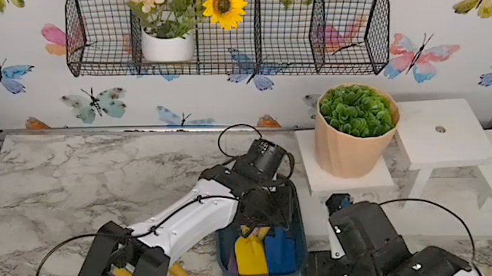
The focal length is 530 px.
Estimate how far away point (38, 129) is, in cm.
126.5
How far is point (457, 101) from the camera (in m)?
0.967
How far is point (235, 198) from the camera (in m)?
0.743
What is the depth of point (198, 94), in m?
1.189
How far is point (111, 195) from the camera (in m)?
1.121
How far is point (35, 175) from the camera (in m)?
1.161
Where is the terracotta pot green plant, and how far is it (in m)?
(356, 123), 0.852 m
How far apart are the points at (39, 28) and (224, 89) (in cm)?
40.4
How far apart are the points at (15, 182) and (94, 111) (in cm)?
24.3
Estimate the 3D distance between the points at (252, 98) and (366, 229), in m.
0.594
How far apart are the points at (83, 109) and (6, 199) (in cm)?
27.0
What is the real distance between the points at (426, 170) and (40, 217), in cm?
76.0
